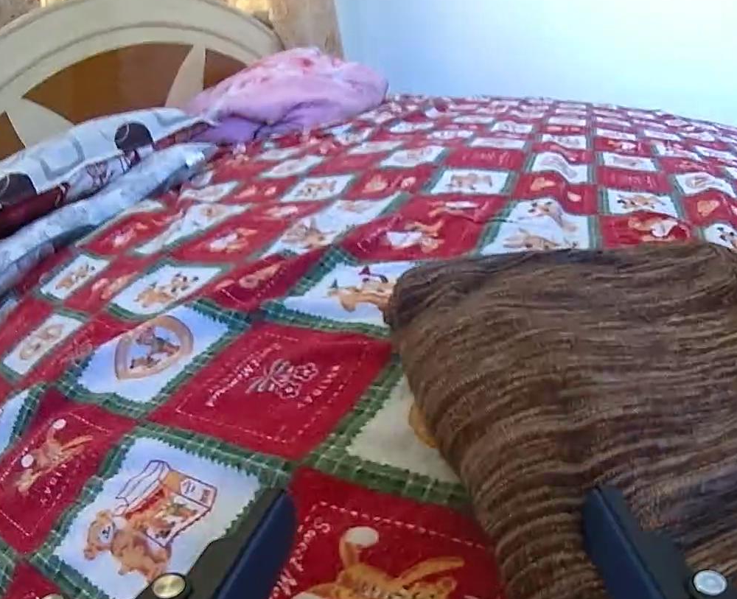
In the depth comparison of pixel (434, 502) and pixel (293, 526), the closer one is pixel (293, 526).
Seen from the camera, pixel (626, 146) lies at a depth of 60.9 cm.
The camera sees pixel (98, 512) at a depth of 15.3 cm.
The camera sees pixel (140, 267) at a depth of 40.7 cm.
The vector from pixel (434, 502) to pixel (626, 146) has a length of 68.4 cm.
